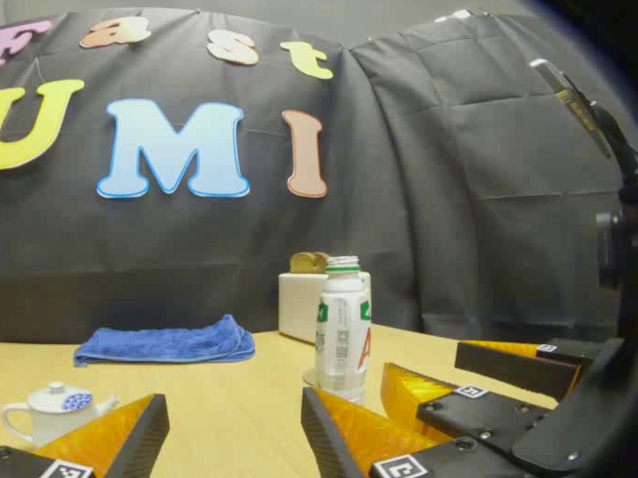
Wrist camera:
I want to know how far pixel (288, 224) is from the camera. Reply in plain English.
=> The image puts pixel (288, 224) at a depth of 68.6 centimetres.
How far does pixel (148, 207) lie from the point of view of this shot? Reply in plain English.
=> Pixel (148, 207) has a depth from the camera of 57.7 centimetres.
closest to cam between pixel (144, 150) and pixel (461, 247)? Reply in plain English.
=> Comparing pixel (144, 150) with pixel (461, 247), the nearer to the camera is pixel (144, 150).
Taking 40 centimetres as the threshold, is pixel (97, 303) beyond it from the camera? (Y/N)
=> Y
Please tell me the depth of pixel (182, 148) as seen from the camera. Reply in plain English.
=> Seen from the camera, pixel (182, 148) lies at a depth of 62.7 centimetres.
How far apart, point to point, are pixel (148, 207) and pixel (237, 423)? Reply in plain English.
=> Straight-line distance, pixel (148, 207) to pixel (237, 423): 53.8 centimetres.
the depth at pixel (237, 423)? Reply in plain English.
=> The distance between the camera and pixel (237, 423) comes out to 27.1 centimetres.
